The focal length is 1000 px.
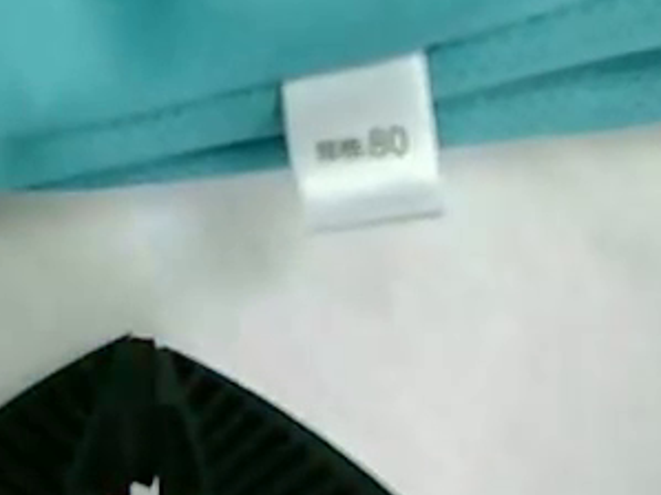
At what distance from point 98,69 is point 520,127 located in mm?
47

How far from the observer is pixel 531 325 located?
0.408 ft

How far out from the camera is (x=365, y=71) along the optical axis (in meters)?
0.106

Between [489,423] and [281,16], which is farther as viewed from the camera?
[489,423]

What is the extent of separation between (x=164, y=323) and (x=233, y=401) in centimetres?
1.5

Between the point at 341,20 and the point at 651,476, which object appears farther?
the point at 651,476

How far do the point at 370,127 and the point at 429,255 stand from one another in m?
0.023

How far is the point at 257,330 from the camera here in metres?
0.123

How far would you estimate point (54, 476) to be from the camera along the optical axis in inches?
4.00

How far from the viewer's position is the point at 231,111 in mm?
109

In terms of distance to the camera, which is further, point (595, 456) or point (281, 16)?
point (595, 456)

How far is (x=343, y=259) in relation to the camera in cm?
12.1

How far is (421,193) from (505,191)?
1.8 centimetres

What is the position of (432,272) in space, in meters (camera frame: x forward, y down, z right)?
(0.122, 0.003, 0.012)

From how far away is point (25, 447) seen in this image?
0.104 meters

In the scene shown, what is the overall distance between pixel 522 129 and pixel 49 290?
5.9cm

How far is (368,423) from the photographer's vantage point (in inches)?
5.00

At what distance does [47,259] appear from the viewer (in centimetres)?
11.9

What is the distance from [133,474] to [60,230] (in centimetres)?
3.0

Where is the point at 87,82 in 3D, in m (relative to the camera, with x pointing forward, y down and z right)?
(0.106, -0.018, -0.026)

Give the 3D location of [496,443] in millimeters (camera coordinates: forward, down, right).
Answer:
(129, 24, 20)
